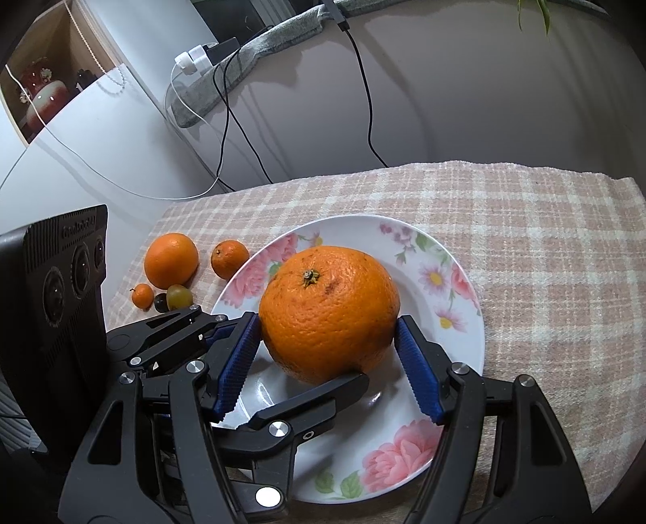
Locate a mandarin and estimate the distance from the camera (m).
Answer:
[229, 259], 0.216 m

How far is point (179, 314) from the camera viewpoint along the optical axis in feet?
0.461

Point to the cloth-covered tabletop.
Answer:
(545, 241)

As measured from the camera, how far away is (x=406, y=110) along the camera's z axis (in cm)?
30.8

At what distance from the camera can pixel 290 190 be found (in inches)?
11.34

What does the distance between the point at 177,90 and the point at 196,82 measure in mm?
89

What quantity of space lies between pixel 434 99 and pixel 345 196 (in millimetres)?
212

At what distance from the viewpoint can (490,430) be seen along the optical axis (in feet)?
0.269

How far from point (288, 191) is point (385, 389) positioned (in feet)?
0.788

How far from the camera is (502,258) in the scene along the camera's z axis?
0.443 feet

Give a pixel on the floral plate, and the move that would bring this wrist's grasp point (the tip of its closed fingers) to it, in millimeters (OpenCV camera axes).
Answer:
[463,339], offset (62, 3, -33)

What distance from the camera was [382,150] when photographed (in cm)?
38.5

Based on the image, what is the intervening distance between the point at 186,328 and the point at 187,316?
0.017 metres

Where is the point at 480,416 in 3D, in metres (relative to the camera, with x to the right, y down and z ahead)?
(0.043, 0.046, 0.048)

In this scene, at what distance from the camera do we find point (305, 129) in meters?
0.404

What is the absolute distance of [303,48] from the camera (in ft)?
0.876

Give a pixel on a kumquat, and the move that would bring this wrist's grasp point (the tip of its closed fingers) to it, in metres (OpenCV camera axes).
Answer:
(141,294), offset (-0.260, 0.020, 0.148)

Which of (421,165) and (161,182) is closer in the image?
(421,165)

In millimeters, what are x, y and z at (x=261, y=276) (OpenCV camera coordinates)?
(-49, 17, 183)

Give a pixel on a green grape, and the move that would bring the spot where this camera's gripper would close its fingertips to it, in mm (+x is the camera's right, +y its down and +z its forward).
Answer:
(180, 296), offset (-156, 8, 101)

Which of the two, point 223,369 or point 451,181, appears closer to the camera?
point 223,369

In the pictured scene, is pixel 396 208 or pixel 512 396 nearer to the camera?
pixel 512 396
